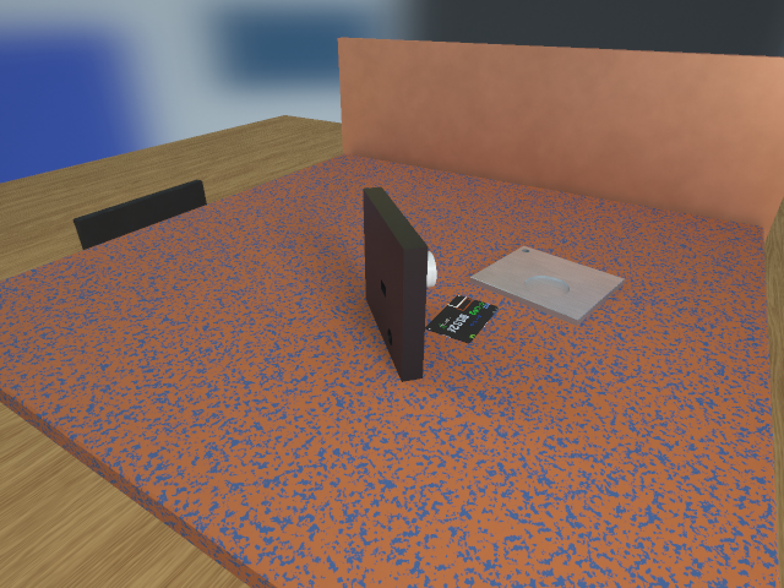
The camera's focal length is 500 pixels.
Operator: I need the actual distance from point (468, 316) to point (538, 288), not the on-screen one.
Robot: 11.1 centimetres
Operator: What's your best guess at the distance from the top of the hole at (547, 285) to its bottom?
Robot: 0.4 centimetres
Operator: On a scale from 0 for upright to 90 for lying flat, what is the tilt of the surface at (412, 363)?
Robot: 0°
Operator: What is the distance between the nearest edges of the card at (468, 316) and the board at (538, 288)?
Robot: 2.6 centimetres
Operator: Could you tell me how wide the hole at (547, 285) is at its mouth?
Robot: 5.4 centimetres
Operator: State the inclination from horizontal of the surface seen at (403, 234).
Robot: 1°
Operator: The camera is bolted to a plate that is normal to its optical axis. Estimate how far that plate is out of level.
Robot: 60°
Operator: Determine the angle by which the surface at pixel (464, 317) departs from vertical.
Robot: 90°
